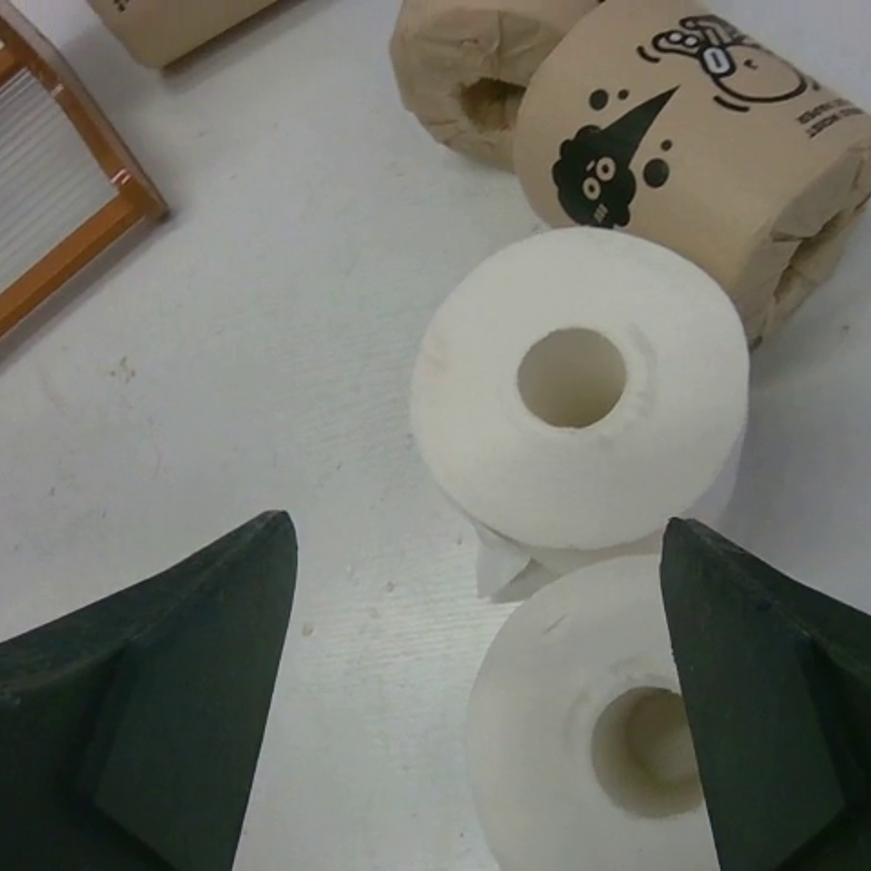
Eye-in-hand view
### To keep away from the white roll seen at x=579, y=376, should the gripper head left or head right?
Left

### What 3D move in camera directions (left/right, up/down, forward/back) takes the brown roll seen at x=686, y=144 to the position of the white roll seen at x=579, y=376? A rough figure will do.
Left by 4 cm / down by 8 cm / back by 0 cm

